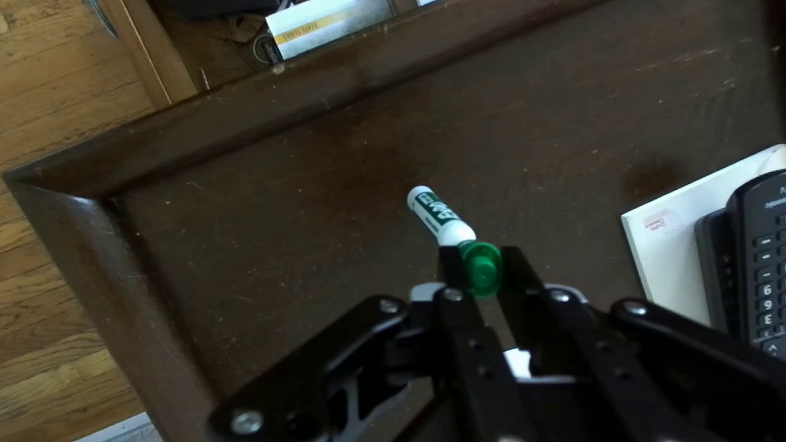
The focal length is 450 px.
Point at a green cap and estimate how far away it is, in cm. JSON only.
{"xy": [483, 271], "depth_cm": 15.8}
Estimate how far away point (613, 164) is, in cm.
30.7
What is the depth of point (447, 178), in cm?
29.7
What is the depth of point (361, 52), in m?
0.253
